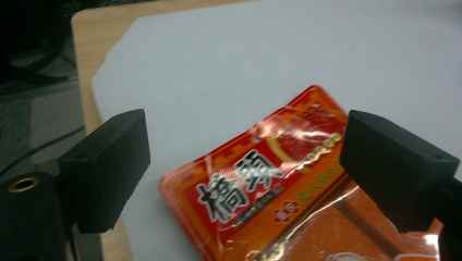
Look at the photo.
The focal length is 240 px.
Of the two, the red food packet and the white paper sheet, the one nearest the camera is the red food packet.
